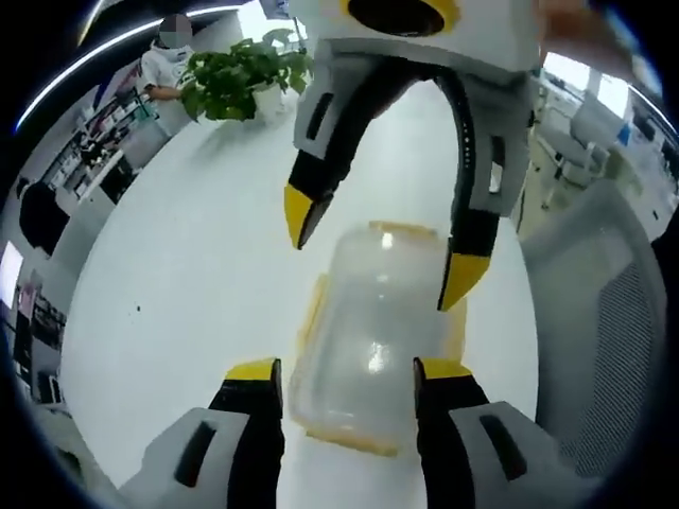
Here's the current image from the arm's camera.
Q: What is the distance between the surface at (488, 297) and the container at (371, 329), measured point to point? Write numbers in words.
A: one hundred forty-one millimetres
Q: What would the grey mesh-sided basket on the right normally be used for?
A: It is normally used for holding or carrying items.
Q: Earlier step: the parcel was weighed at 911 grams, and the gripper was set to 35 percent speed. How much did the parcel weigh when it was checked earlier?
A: The parcel weighed 911 grams.
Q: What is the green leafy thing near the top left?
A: It is a potted plant.
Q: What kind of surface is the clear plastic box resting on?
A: A smooth white tabletop
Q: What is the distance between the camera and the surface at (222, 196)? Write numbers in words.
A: three hundred seventy millimetres
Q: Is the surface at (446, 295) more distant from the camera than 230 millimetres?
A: no
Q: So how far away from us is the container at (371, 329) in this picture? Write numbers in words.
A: two hundred twenty millimetres
